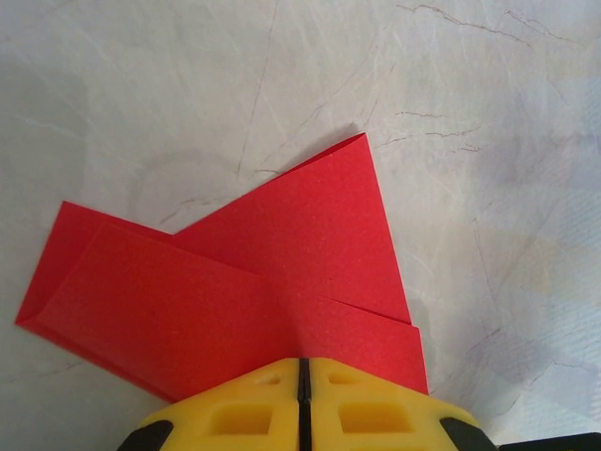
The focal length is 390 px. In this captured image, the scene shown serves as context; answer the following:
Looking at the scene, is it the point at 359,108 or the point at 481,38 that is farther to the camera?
the point at 481,38

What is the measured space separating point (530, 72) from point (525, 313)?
104mm

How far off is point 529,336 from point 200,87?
190mm

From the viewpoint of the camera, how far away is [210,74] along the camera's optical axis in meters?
0.069

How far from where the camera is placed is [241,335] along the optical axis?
0.080 m

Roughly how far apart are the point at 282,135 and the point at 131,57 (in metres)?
0.031

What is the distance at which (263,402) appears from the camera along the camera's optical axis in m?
0.069

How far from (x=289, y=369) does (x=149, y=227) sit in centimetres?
4.1

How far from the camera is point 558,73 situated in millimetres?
156

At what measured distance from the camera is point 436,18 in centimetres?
10.4

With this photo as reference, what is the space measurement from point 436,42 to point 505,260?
0.301ft

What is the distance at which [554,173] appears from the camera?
171mm

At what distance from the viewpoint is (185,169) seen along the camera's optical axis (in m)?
0.069

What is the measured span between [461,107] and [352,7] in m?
0.051

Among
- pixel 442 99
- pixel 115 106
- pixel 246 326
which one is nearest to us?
pixel 115 106

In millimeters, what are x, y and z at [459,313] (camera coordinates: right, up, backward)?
(57, -31, -138)

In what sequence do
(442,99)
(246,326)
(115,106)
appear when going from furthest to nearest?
(442,99)
(246,326)
(115,106)

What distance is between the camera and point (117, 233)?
2.49 inches

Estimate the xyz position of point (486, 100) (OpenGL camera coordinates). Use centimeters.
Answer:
(6.0, 4.0, -12.6)

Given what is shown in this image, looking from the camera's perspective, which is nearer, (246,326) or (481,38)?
(246,326)

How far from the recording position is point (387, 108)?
0.098 metres

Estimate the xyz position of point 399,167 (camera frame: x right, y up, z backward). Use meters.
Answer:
(0.027, 0.016, -0.105)

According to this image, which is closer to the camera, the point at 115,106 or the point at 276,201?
the point at 115,106
